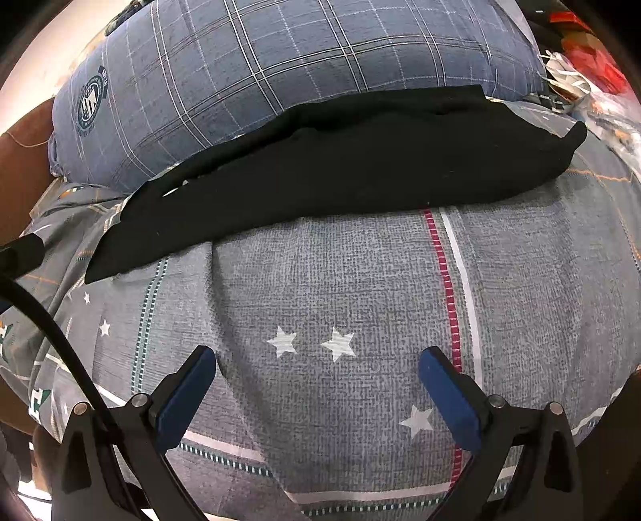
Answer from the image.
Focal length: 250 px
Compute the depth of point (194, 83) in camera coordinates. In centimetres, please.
30.7 centimetres.
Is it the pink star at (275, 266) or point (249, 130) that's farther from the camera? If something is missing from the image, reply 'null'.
null
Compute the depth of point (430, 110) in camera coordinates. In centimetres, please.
19.3 centimetres from the camera.
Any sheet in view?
yep
